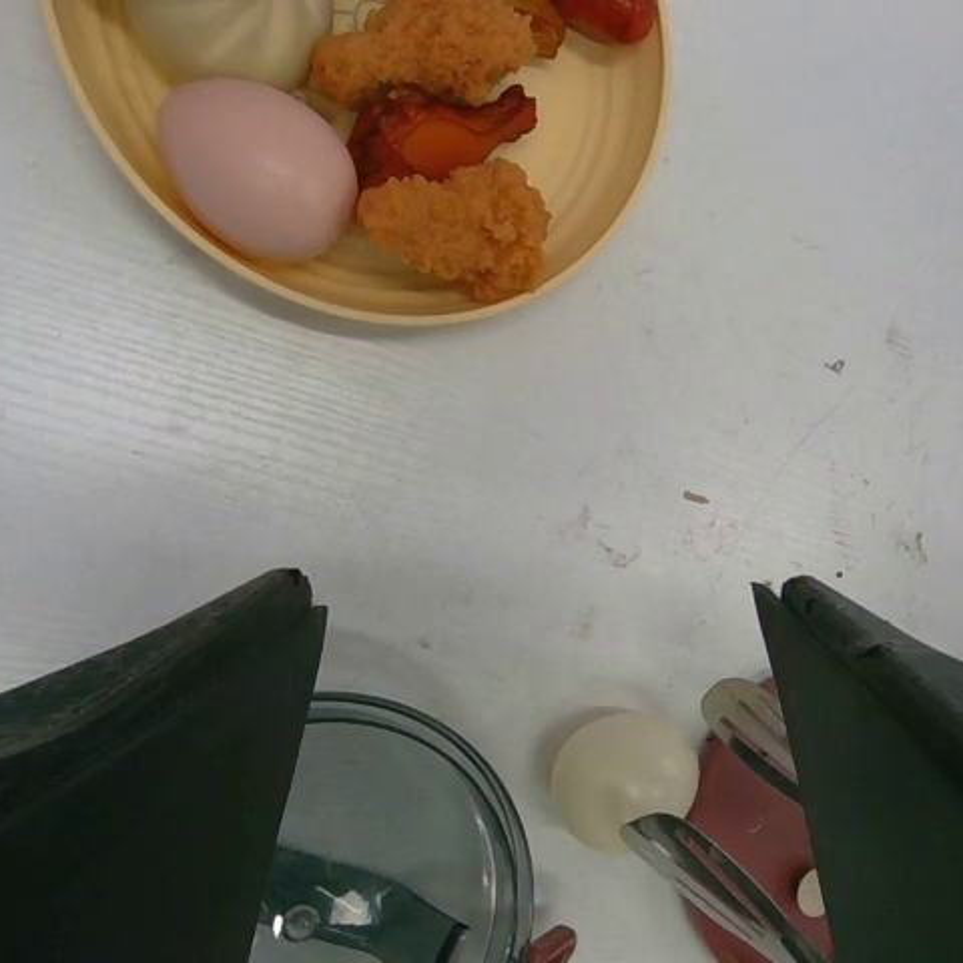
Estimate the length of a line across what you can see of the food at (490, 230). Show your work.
Physical span ≈ 5.3 cm
Opposite edges: (389, 252), (549, 219)
Span in pixels = √((549 − 389)² + (252 − 219)²) = 163 px
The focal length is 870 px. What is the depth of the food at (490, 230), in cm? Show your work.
Distance = focal length × physical span / span in pixels = 870 × 5.3 / 163 = 28.3 cm
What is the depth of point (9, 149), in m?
0.255
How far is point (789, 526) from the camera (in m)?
0.378
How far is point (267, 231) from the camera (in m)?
0.253
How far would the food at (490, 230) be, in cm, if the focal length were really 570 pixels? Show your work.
Distance = focal length × physical span / span in pixels = 570 × 5.3 / 163 = 18.5 cm
